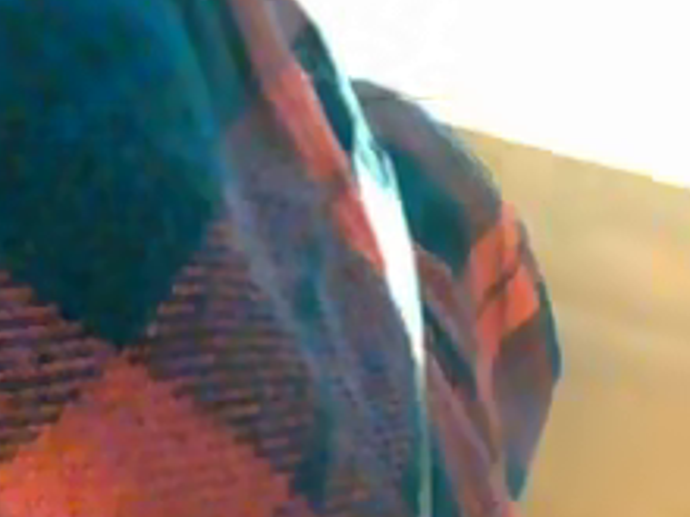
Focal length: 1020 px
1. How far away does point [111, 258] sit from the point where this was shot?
about 6.5 cm
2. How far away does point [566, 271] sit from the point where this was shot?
about 59.8 cm
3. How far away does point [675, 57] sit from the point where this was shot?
about 57.9 cm
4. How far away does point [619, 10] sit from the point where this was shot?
about 55.0 cm
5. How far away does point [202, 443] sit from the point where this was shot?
about 6.7 cm
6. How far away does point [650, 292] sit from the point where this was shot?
about 61.2 cm
